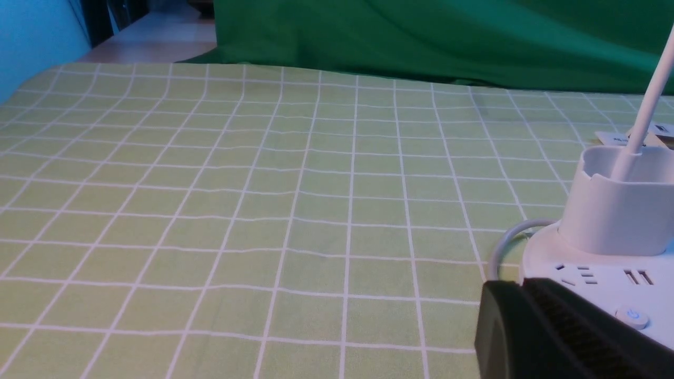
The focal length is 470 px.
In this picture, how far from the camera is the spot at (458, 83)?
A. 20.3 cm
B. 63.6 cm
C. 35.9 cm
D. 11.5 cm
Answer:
B. 63.6 cm
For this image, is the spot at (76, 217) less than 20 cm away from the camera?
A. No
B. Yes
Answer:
A. No
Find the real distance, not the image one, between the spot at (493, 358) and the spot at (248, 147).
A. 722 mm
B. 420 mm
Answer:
B. 420 mm
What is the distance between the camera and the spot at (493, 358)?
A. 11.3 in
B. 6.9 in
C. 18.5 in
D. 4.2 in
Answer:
D. 4.2 in
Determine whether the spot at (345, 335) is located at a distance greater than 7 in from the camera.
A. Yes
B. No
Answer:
A. Yes
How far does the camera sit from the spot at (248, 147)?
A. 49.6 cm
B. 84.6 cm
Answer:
A. 49.6 cm
